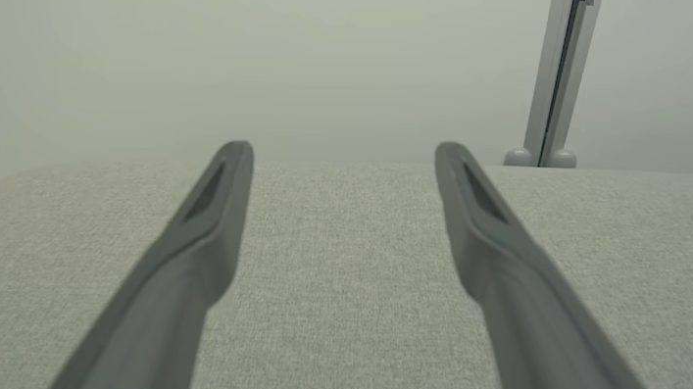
farther from lens, point 396,198 or point 201,147:
point 201,147
farther from lens, point 404,259 or point 498,92:
point 498,92
farther from lens, point 417,60 or point 238,358:
point 417,60
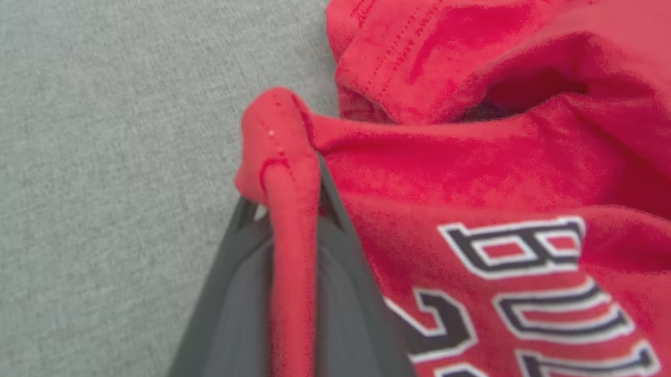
farther from lens, the red hem seen at 289,184 or point 122,125:
point 122,125
farther from lens, point 11,61 or the garment seen at 576,121:
point 11,61
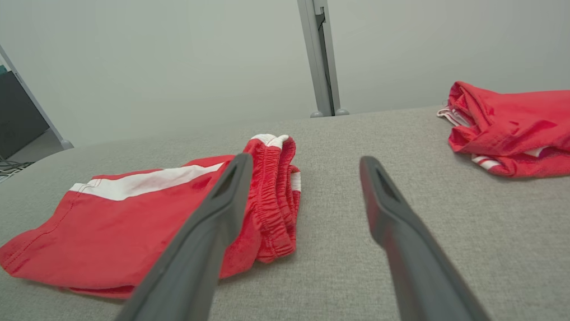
farther from lens, point 472,131 or the post seen at 316,32:
the post seen at 316,32
farther from lens, point 326,293 or point 524,60:
point 524,60
